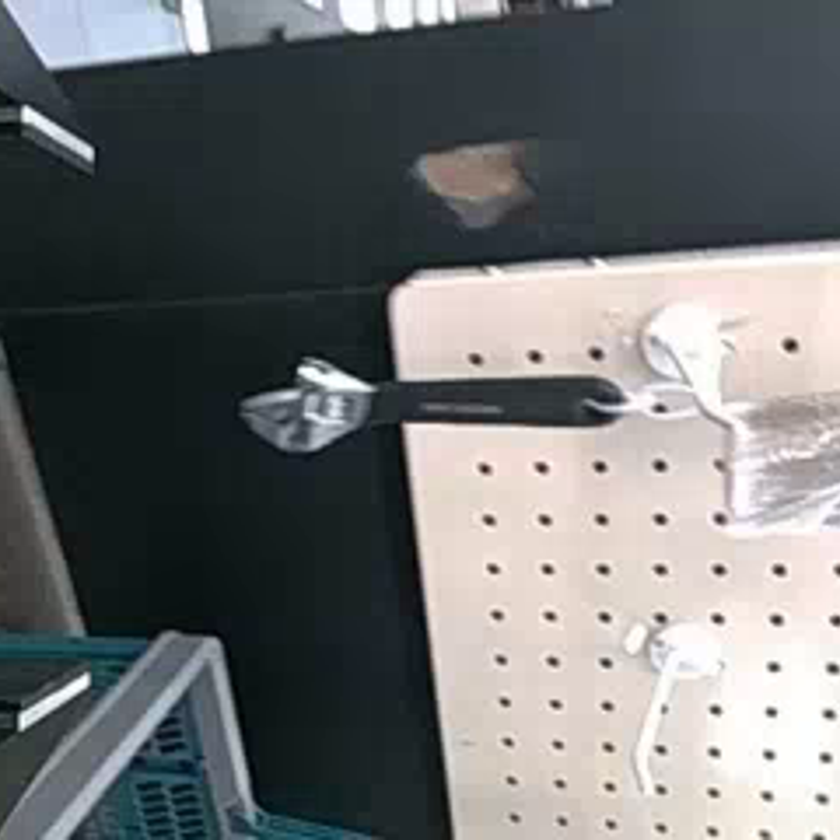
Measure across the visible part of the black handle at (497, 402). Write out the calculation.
Actual size ≈ 9.4 cm
Edge pixels: (376, 402), (621, 402)
Size in pixels = 621 - 376 = 245 px
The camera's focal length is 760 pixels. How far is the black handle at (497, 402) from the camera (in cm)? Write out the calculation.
Distance from the camera = focal length × actual size / size in pixels = 760 × 9.4 / 245 = 29.2 cm
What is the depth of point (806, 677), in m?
0.397
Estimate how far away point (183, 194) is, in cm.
42.9
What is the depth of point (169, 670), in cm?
39.4
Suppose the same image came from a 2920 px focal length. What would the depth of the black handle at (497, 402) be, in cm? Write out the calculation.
Distance from the camera = focal length × actual size / size in pixels = 2920 × 9.4 / 245 = 112.0 cm
